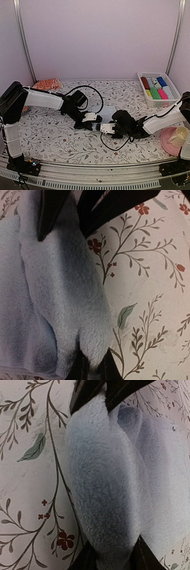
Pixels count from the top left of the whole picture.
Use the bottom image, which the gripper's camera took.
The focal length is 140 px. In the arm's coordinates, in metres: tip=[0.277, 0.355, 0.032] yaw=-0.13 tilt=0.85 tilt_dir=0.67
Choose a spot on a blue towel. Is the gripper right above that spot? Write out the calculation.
Blue towel: at (104, 485)
Going straight down, the gripper lands at: (96, 533)
Gap right in the picture ~ -0.021 m (measured parallel to the ground, though from here the point appears right of the landing spot)
Gap up in the picture ~ 0.041 m
Picture right, in the arm's axes = (cos(yaw), sin(yaw)) = (cos(-0.13), sin(-0.13)) = (0.992, -0.130)
Picture up, in the arm's axes = (-sin(yaw), cos(yaw)) = (0.130, 0.992)
Move = gap right * picture right + gap up * picture up = -0.021 * (0.992, -0.130) + 0.041 * (0.130, 0.992) = (-0.016, 0.043) m
New position = tip + move = (0.277, 0.355) + (-0.016, 0.043) = (0.261, 0.398) m
Length of the move = sqrt((-0.016)**2 + 0.043**2) = 0.046 m
Lined up (within 0.02 m)? 0.046 >= 0.02, so no
